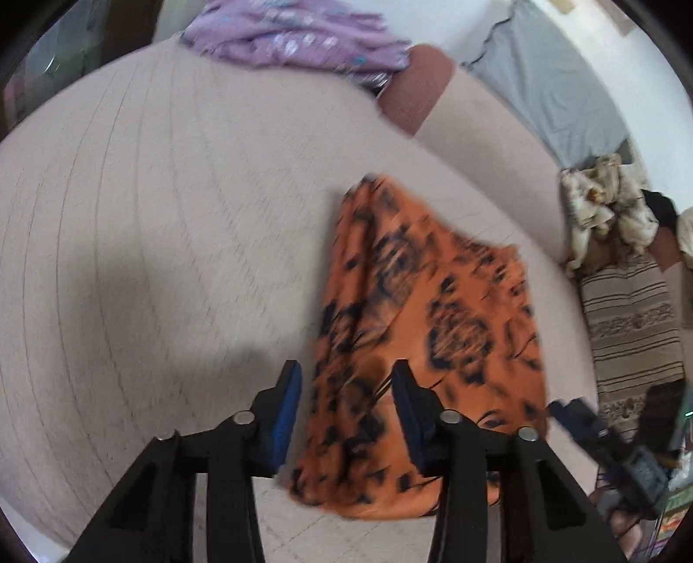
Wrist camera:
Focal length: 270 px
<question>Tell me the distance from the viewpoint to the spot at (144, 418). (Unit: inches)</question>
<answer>About 4.0 inches.</answer>
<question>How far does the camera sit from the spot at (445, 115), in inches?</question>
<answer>That's 18.3 inches.</answer>
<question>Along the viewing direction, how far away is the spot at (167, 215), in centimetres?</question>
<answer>16.4 centimetres from the camera.</answer>
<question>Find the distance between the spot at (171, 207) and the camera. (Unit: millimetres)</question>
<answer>Looks like 168 millimetres.</answer>
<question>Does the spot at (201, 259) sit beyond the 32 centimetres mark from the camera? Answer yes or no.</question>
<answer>No</answer>
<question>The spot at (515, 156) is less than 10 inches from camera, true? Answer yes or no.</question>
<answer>No</answer>
